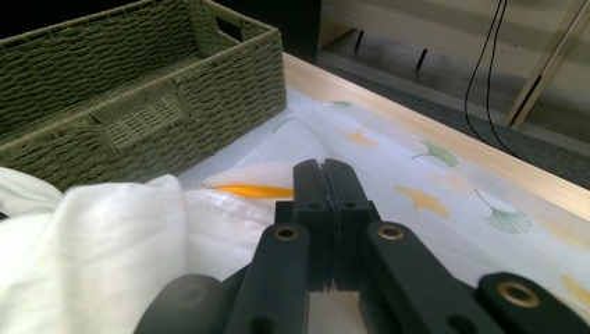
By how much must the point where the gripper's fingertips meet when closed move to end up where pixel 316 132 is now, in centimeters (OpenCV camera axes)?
(2.1, -5.2, 29.8)

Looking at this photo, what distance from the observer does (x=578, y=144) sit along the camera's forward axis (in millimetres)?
1225

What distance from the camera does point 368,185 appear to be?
345mm

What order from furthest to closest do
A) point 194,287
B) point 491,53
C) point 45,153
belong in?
point 491,53
point 45,153
point 194,287

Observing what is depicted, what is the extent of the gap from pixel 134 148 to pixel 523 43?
140.1cm

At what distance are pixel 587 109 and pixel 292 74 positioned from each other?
1.543m

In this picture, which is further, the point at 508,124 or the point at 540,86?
the point at 508,124

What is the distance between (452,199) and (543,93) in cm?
155.2

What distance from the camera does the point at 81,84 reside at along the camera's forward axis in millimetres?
482

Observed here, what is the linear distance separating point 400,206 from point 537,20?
1210mm

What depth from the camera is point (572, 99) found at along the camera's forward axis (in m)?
1.397

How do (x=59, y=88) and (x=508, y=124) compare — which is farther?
(x=508, y=124)

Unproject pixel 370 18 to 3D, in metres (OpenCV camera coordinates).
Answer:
(0.372, -0.720, 1.468)

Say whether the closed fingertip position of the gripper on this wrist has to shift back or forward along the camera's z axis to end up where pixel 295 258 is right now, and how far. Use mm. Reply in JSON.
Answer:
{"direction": "back", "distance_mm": 50}

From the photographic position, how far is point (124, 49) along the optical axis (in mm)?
498

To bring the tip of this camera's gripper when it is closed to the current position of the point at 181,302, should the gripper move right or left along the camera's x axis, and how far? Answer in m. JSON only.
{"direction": "left", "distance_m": 0.029}

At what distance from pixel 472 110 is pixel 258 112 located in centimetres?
134.2

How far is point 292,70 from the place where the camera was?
0.566 metres

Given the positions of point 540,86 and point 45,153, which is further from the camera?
point 540,86

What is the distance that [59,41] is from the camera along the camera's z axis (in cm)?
43.8

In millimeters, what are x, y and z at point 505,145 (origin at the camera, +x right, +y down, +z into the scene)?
(883, -88, 1254)

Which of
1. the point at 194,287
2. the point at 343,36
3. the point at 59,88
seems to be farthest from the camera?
the point at 343,36

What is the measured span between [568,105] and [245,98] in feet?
5.432

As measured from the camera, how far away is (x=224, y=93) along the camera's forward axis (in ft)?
1.216

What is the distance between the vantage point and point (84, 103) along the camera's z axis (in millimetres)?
494

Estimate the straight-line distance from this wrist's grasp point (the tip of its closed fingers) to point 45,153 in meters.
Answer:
0.284

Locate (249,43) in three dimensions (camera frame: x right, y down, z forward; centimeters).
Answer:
(-5.3, -14.6, 35.8)
